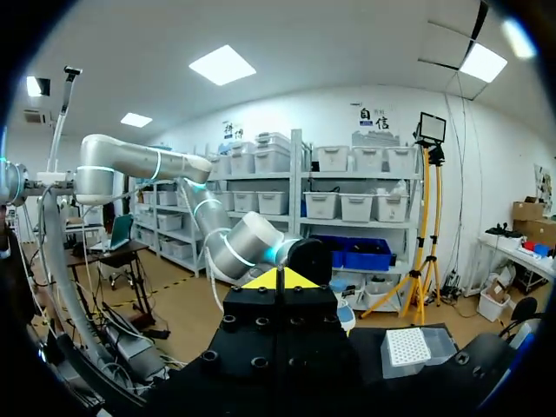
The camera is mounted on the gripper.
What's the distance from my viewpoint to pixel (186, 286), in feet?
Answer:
6.3 feet.
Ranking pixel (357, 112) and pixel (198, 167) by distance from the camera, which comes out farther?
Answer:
Pixel (357, 112).
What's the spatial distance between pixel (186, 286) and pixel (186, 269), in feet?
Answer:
1.8 feet.
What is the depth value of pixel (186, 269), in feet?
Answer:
7.9 feet.
